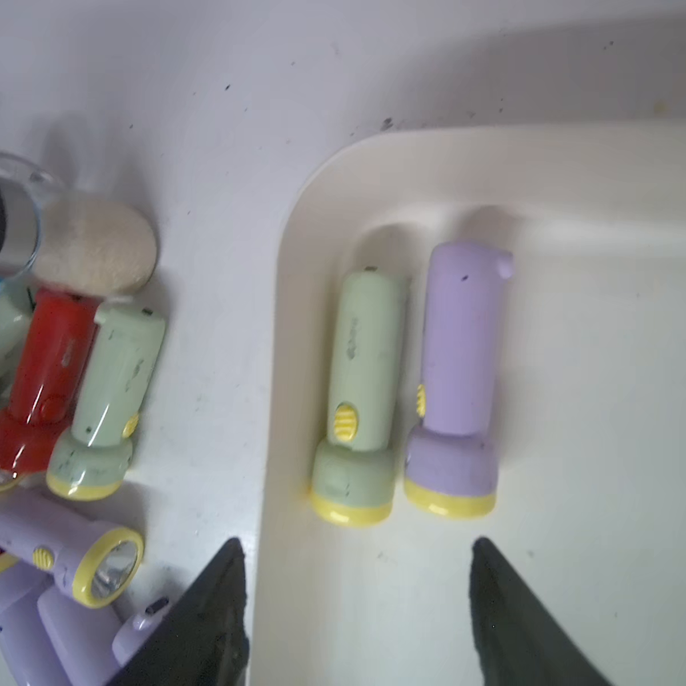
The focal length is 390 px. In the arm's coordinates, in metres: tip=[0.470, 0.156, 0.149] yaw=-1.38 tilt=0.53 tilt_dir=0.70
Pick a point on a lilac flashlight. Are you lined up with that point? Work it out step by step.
Lilac flashlight: pixel (457, 381)
Where the gripper would land: (414, 451)
Gap right in the picture ≈ 0.020 m
Gap up in the picture ≈ 0.033 m
Picture right, in the arm's axes = (cos(yaw), sin(yaw)) = (cos(-1.38), sin(-1.38)) = (0.190, -0.982)
Picture up, in the arm's axes = (-sin(yaw), cos(yaw)) = (0.982, 0.190)
Move = gap right × picture right + gap up × picture up = 0.020 × (0.190, -0.982) + 0.033 × (0.982, 0.190) = (0.036, -0.013) m
New position = tip + move = (0.470, 0.156) + (0.036, -0.013) = (0.506, 0.143) m
Distance to move = √(0.036² + (-0.013)²) = 0.038 m
Lined up (within 0.02 m)? 0.038 ≥ 0.02, so no
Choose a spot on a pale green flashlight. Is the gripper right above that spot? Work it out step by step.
Pale green flashlight: pixel (355, 392)
Where the gripper would land: (414, 451)
Gap right in the picture ≈ -0.030 m
Gap up in the picture ≈ 0.026 m
Picture right, in the arm's axes = (cos(yaw), sin(yaw)) = (cos(-1.38), sin(-1.38)) = (0.190, -0.982)
Picture up, in the arm's axes = (-sin(yaw), cos(yaw)) = (0.982, 0.190)
Move = gap right × picture right + gap up × picture up = -0.030 × (0.190, -0.982) + 0.026 × (0.982, 0.190) = (0.020, 0.034) m
New position = tip + move = (0.470, 0.156) + (0.020, 0.034) = (0.490, 0.190) m
Distance to move = √(0.020² + 0.034²) = 0.039 m
Lined up (within 0.02 m)? 0.039 ≥ 0.02, so no
